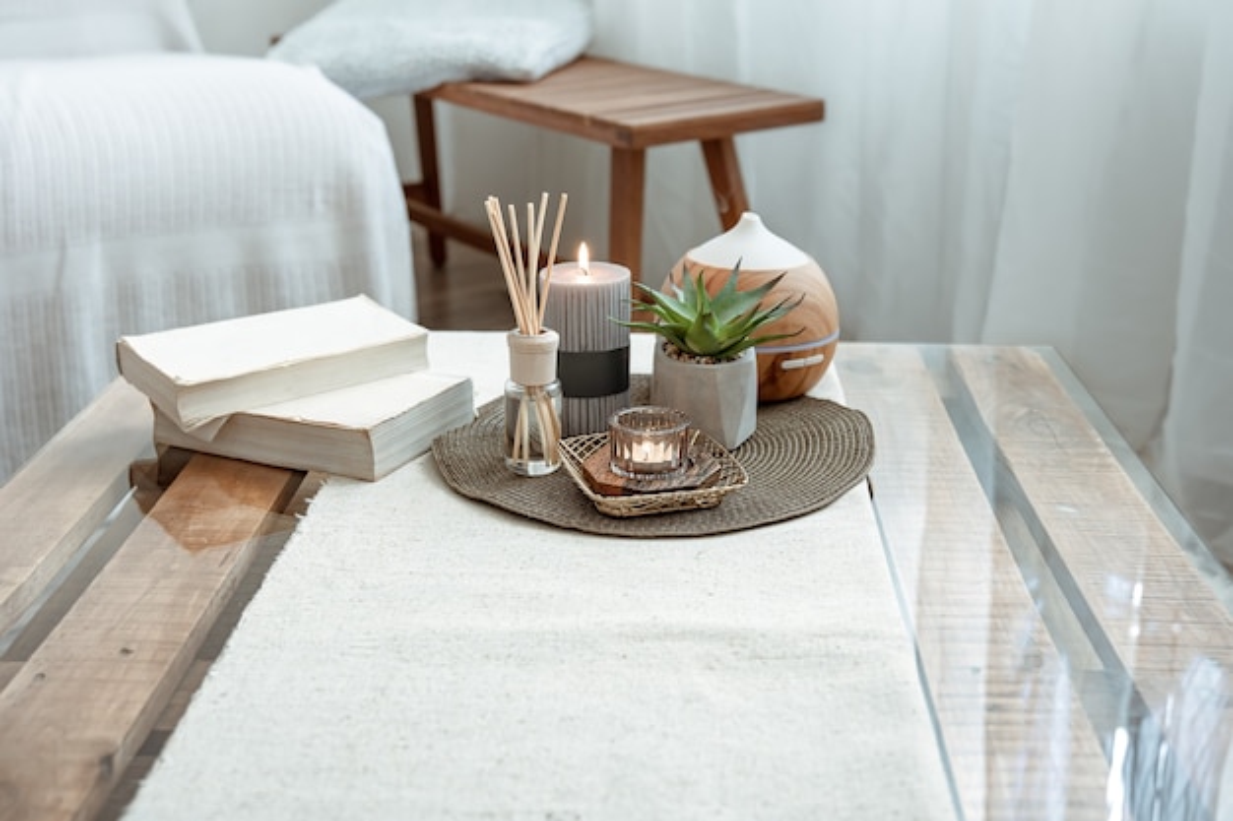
Question: How broad is the reed diffuser bottle at (528, 343) in cm?
Answer: 4

Question: Bigger in real life: the round woven placemat at (771, 461) or the white hardcover book at (339, 426)?
Answer: round woven placemat

Question: Estimate the camera's range to the rattan reed diffuser stick at (528, 310). Measure in cm.
Answer: 189

Question: how long is the reed diffuser bottle at (528, 343) actually, not in the image
Measure in cm.
Answer: 23

Question: How far does the rattan reed diffuser stick at (528, 310) extend at its longest in cm?
Answer: 22

Question: Next, the distance between the white hardcover book at (339, 426) and the reed diffuser bottle at (528, 343). Measure in cm.
Answer: 18

